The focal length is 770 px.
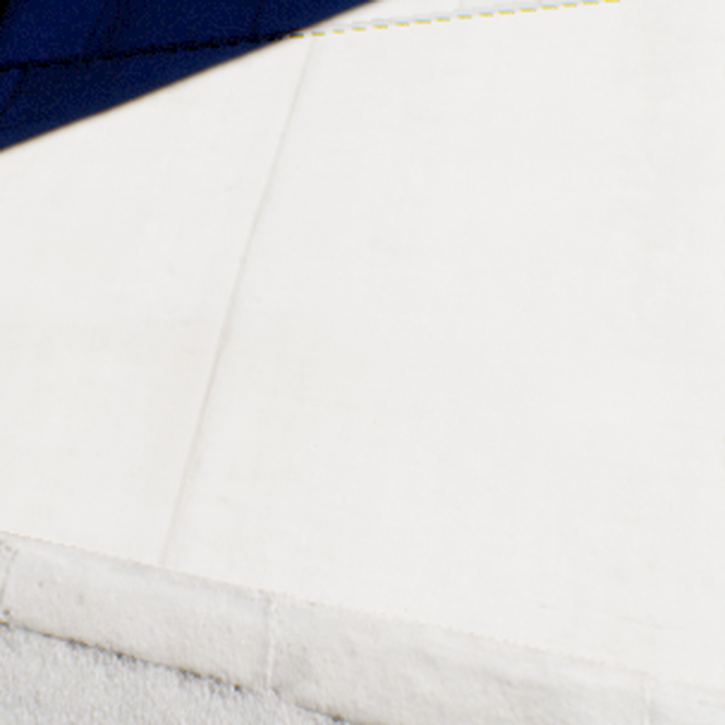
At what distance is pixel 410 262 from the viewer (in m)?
3.56

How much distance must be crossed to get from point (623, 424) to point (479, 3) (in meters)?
2.57

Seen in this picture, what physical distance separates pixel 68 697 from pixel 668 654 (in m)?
2.28

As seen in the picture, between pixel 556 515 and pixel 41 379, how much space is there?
2.55 meters

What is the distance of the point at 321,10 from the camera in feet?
15.1

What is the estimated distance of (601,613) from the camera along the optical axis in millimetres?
2741

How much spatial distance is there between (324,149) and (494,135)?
0.86 m

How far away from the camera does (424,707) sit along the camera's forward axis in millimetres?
2728

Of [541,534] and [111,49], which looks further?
[111,49]

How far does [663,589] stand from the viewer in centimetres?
273

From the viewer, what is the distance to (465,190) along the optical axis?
370cm

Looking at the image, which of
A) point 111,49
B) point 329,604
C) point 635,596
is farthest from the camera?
point 111,49

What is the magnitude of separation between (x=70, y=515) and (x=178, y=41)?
3.11 metres

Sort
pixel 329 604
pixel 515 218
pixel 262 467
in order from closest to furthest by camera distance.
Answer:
pixel 329 604 < pixel 262 467 < pixel 515 218

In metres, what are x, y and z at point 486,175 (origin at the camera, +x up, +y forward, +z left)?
(0.87, 3.71, -0.56)

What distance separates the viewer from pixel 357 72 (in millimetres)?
4281

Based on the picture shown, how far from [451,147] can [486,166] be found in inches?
9.0

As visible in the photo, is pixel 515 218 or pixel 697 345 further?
pixel 515 218

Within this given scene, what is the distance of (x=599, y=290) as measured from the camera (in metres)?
3.28

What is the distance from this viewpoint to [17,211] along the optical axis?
437cm

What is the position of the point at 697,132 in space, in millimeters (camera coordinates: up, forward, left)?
(996, 3567, -1426)

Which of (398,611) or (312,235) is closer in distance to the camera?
(398,611)

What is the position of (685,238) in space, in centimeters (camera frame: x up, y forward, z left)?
(50, 332, -128)
